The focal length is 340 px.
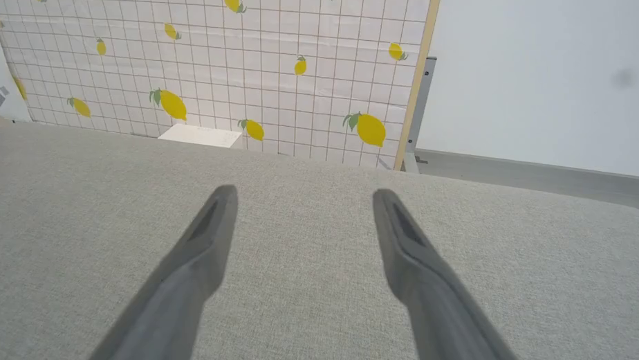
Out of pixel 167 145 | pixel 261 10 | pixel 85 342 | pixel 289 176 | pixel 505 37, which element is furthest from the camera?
pixel 505 37

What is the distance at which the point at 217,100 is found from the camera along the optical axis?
38.18 inches

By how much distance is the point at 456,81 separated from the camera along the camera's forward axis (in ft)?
3.334

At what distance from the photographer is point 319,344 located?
0.762 feet

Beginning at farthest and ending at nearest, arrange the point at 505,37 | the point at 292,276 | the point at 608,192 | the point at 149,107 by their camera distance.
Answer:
the point at 608,192 → the point at 149,107 → the point at 505,37 → the point at 292,276

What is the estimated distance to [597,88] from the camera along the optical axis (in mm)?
972

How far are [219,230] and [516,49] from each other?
109.3 centimetres

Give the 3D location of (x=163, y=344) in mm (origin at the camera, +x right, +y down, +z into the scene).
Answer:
(-28, 30, 60)

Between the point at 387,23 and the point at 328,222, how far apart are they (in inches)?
24.89

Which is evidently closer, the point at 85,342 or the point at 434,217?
the point at 85,342

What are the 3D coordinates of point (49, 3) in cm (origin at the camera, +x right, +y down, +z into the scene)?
(-77.6, -50.8, 87.6)

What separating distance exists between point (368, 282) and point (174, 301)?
0.231 meters

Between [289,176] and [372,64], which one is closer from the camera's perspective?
[289,176]

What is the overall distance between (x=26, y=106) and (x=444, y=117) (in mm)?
1417

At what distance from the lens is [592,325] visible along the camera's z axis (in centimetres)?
26.7

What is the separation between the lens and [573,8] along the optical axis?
0.878 m

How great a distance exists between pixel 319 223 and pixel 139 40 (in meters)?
0.880

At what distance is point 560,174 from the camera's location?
1.118m

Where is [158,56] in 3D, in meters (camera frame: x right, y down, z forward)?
(-0.460, -0.353, 0.922)

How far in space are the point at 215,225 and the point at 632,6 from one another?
119.9 centimetres

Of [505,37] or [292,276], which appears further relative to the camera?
[505,37]

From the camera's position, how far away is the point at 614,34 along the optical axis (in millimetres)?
896

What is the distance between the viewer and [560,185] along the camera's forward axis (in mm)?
1133
